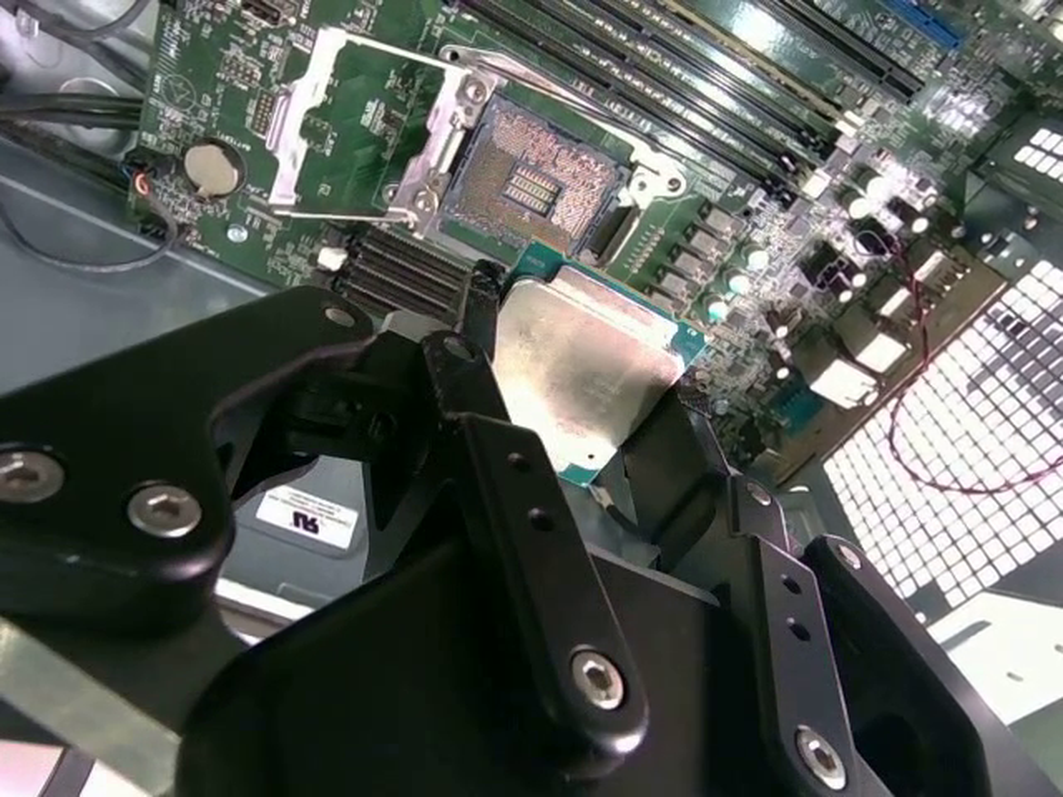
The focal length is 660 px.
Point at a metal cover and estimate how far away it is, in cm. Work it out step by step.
Location: (585, 357)
Edge pixels: (503, 301), (642, 419)
Apparent size = √((642 − 503)² + (419 − 301)²) = 182 px
Real size ≈ 4.2 cm
Distance from the camera = focal length × real size / apparent size = 660 × 4.2 / 182 = 15.2 cm
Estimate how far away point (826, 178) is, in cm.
23.9
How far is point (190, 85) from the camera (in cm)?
24.0
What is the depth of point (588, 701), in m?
0.061
